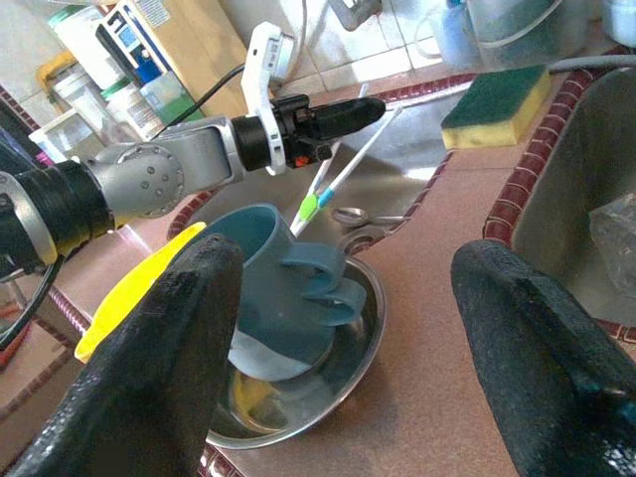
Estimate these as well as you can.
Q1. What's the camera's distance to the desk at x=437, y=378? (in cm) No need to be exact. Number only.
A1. 21

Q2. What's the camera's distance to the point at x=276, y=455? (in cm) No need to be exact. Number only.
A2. 23

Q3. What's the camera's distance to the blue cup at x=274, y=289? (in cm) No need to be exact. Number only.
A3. 21

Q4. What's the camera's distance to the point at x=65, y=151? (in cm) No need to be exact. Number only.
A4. 88

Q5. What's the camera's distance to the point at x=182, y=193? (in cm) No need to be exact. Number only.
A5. 31

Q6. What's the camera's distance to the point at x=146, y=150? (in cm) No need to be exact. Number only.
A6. 29

